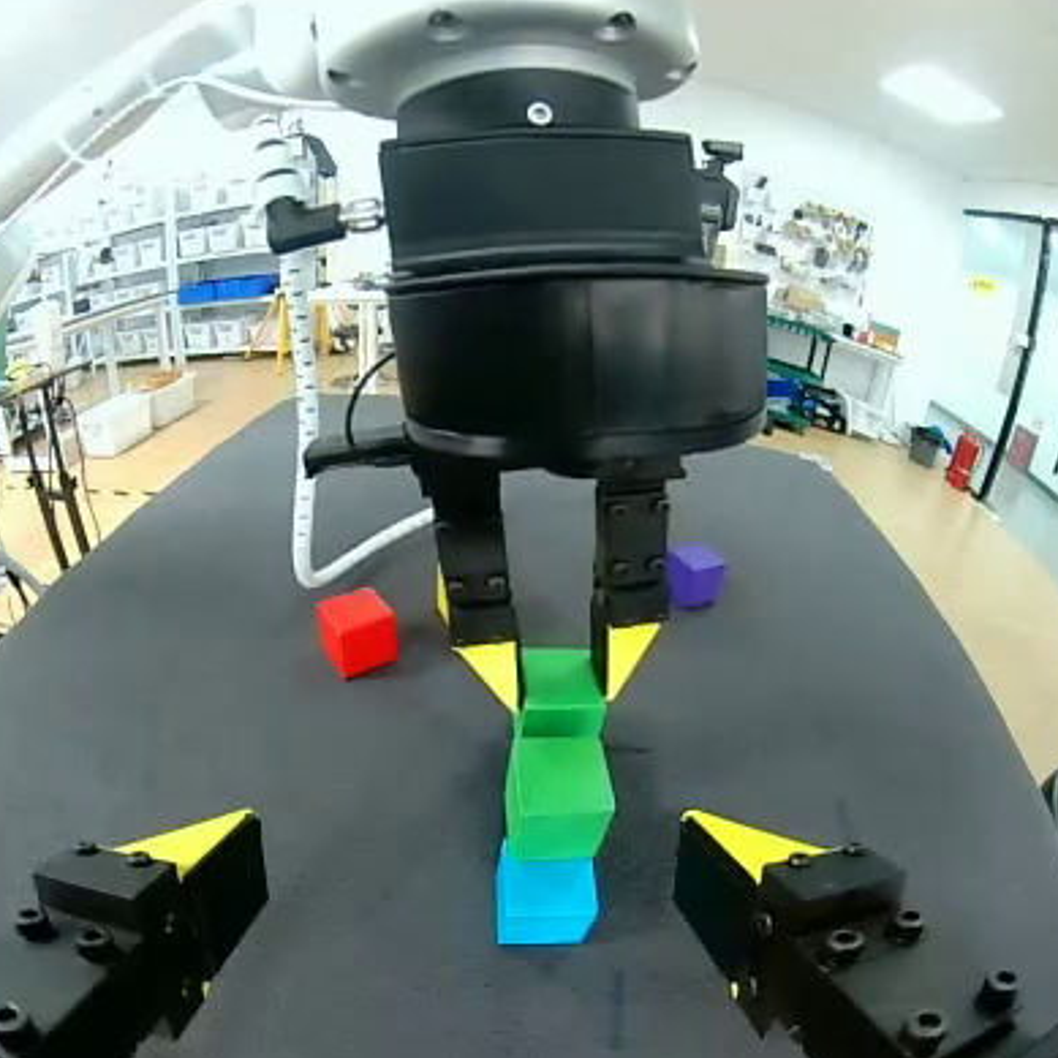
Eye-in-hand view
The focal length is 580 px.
The width of the red cube at pixel (360, 637) is 4 cm.
From where the picture was taken, the red cube at pixel (360, 637) is about 27 cm away.
To fit around the green cube at pixel (561, 803), the fingers should spread 3 cm.
Going straight from the green cube at pixel (561, 803) to the purple cube at pixel (694, 564) covers 22 cm.
The range from the camera to the green cube at pixel (561, 803) is 17 cm.
